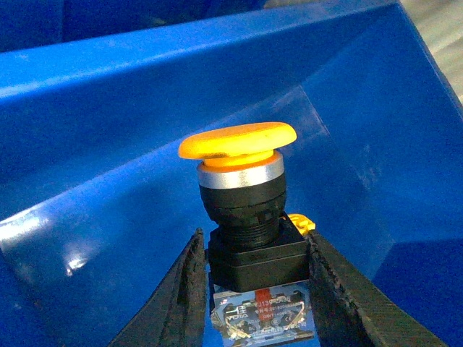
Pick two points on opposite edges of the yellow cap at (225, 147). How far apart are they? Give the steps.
Physical span ≈ 3.6 cm
Edge pixels: (179, 154), (296, 137)
Apparent span = √((296 - 179)² + (154 - 137)²) = 118 px
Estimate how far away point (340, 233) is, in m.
0.41
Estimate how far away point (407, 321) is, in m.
0.06
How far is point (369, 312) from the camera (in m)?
0.06
